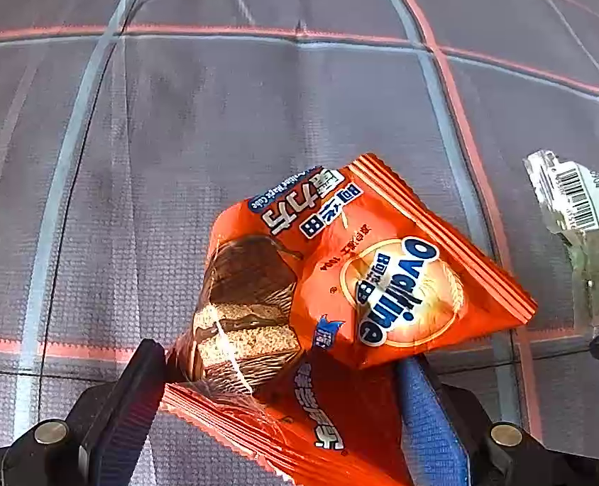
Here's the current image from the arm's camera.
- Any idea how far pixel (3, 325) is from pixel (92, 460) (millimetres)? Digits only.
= 85
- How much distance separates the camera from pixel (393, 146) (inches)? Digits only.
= 7.2
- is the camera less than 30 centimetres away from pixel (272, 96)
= Yes.
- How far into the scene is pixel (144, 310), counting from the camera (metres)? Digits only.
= 0.135
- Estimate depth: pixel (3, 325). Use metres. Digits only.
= 0.122
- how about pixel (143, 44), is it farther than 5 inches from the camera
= Yes.
